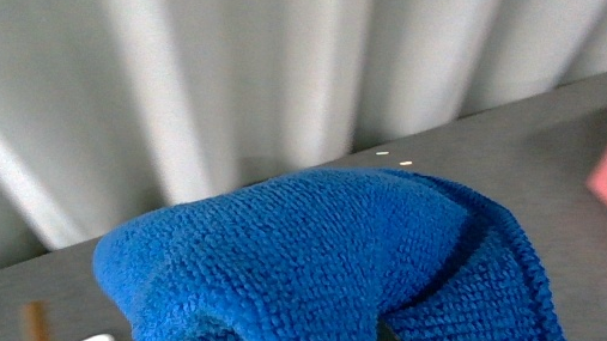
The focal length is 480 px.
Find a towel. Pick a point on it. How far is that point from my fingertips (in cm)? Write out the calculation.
Where the fingertips would meet: pixel (321, 312), depth ≈ 10.2 cm
Towel: pixel (278, 273), depth ≈ 7.3 cm
Forward = object depth - fingertip depth = 7.3 - 10.2 = -2.9 cm
Right of the fingertips ≈ -0.9 cm
Down from the fingertips ≈ -1.2 cm
Distance = sqrt(forward^2 + right^2 + down^2) = sqrt((-2.9)^2 + (-0.9)^2 + (-1.2)^2) = 3.3 cm
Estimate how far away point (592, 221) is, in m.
0.545
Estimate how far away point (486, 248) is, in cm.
11.6
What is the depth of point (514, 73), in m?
0.636
